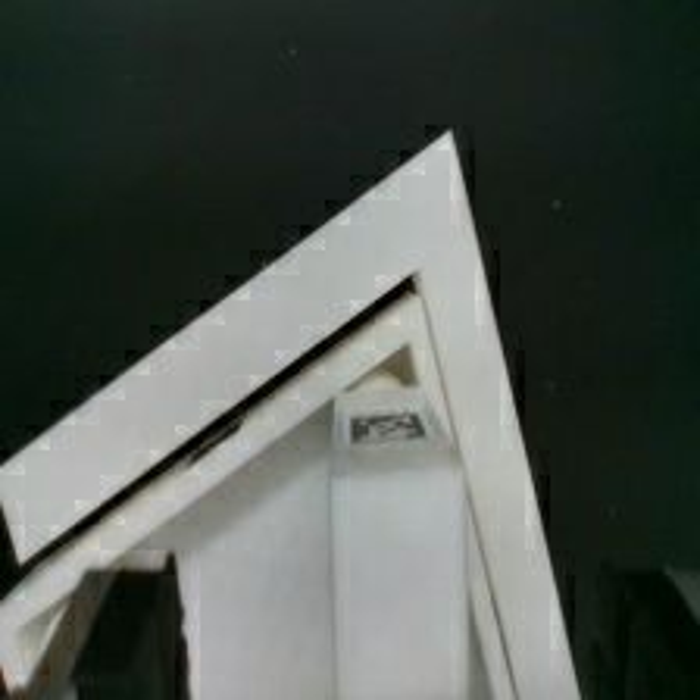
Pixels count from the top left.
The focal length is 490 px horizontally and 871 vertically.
**Question:** depth of the point at (673,351)
(Unit: inches) A rough figure will do. Digits only.
**Answer:** 8

**Question:** Say the depth of the point at (32,607). (Unit: inches) A rough figure will do. Digits only.
**Answer:** 7

**Question:** Checking: how far is the point at (360,192) from my camera right now (inches)? A rough figure will do. Digits only.
**Answer:** 8

**Question:** distance from camera to the point at (557,604) (inches)? A rough figure will do. Digits only.
**Answer:** 7

**Question:** Given 9.4 in, is the point at (142,517) nearer the camera than that? Write 1 for yes and 0 for no.
**Answer:** 1

**Question:** Camera distance of the point at (467,239) (inches)? A rough figure will do. Digits only.
**Answer:** 7

**Question:** Work out how far the point at (592,45) is from the camera's viewpoint. (Unit: inches) A rough figure will do. Digits only.
**Answer:** 8

